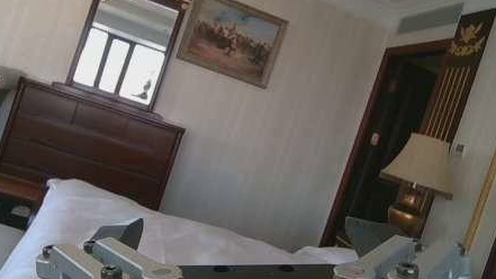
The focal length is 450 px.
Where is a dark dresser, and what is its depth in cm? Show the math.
Location: (63, 133)
Edges: (8, 121), (170, 171)
Size in the image = √((170 - 8)² + (171 - 121)²) = 170 px
True size ≈ 113.3 cm
Distance from the camera = focal length · true size / size in the image = 450 · 113.3 / 170 = 299.9 cm
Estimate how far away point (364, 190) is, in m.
3.863
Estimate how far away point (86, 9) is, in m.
3.414
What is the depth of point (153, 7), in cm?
348.7
